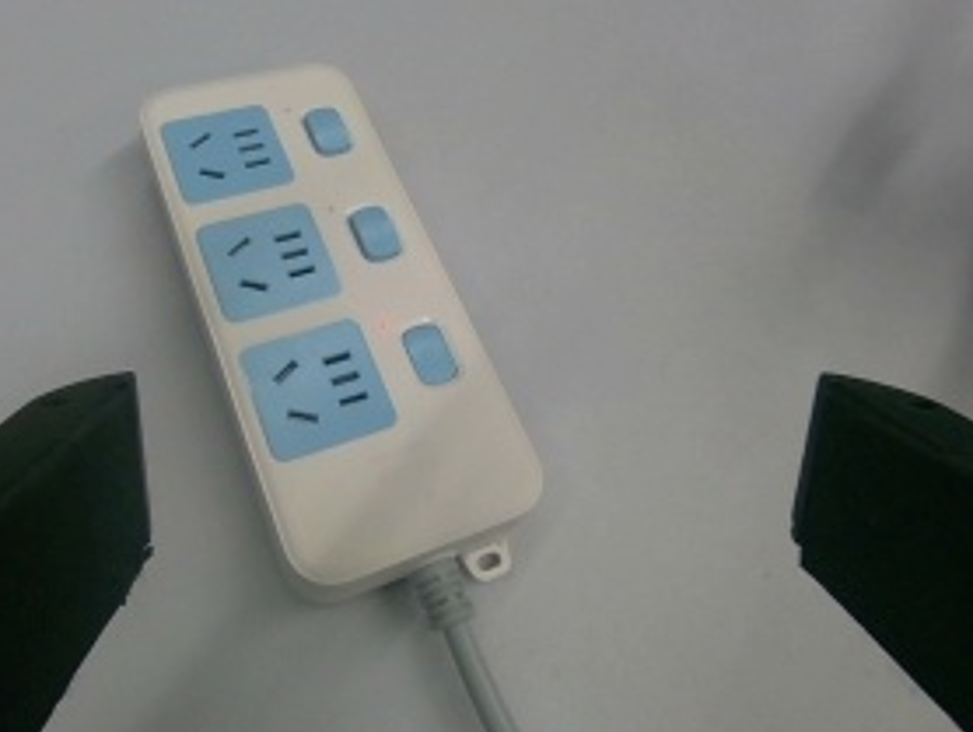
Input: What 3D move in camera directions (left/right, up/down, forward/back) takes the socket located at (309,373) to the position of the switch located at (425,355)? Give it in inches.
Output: right by 1.2 / up by 0.2 / forward by 0.3
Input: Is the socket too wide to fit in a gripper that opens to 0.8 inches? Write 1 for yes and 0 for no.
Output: 1
